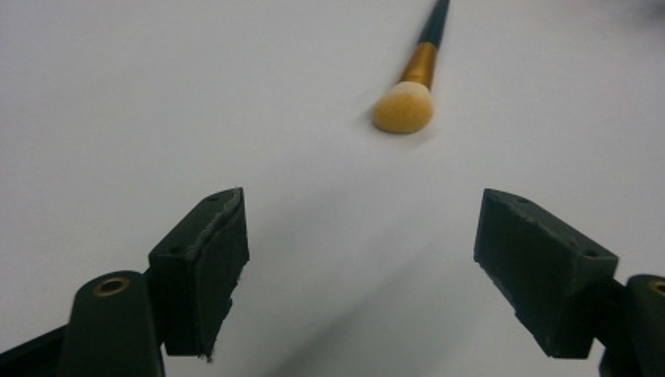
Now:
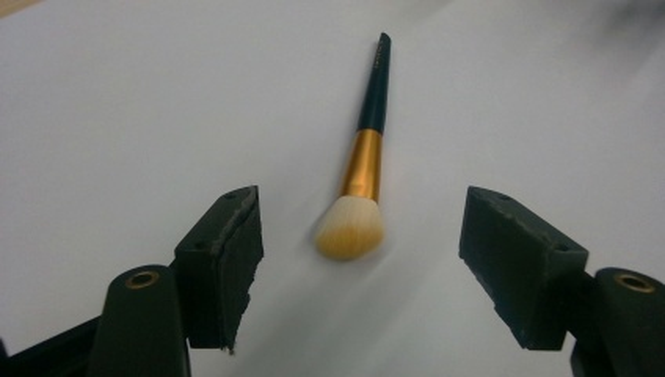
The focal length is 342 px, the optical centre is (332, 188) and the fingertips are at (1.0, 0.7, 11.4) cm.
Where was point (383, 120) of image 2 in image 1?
[440, 41]
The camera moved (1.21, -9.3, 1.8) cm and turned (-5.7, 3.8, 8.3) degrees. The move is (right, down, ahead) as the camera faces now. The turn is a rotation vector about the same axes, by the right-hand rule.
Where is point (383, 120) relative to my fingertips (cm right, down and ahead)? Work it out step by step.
Match in image 1: (440, 41)
Lens distortion: small
Without the rotation = (440, 41) rotated by (5.7, -3.8, -8.3) degrees = (395, -11)
Disparity in y = -11 - 120 = -131 px
Pixels from centre = -11 - 188 = -199 px
Depth = (focal length × move down - pixels from centre × move ahead) / disparity = (342 × (-9.3) - (-199) × 1.8) / (-131) = (-3180.6 - (-358.2)) / (-131) = -2822.4 / (-131) = 21.5 cm
Right of the camera = (x - centre x) × depth / focal length = (383 - 332) × 21.5 / 342 = 3.2 cm
Down from the camera = (y - centre y) × depth / focal length = (120 - 188) × 21.5 / 342 = -4.3 cm
Offset = (right, down, depth) - fingertips = (3.2, -4.3, 21.5) - (1.0, 0.7, 11.4) = (2.2, -5.0, 10.1) cm
Would closing now pinch that exact spot? no
